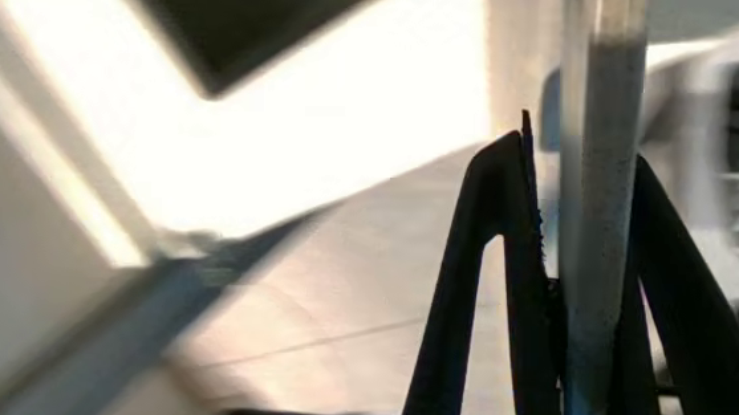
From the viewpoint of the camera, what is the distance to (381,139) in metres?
0.54

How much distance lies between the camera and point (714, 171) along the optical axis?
1.13 meters

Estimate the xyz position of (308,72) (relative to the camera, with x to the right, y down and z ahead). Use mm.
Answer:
(-38, -87, 556)

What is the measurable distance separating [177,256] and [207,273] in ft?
0.14

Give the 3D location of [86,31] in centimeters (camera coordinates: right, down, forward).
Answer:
(-21.5, -13.6, 68.8)

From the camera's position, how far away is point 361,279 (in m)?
2.01

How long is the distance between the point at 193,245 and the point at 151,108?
14.2 cm

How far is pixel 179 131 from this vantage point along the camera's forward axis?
0.70m

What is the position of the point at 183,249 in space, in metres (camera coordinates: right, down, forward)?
(-0.163, 0.037, 0.793)

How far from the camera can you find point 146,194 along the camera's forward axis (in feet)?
2.54

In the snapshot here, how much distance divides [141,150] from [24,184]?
0.10 metres

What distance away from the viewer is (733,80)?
107.0 centimetres

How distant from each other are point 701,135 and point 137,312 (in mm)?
756

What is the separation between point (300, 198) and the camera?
639 mm

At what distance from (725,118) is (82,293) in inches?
31.92

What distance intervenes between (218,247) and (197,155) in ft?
0.32

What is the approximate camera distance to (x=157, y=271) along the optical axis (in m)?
0.79

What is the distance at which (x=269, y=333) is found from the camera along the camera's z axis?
2372 millimetres
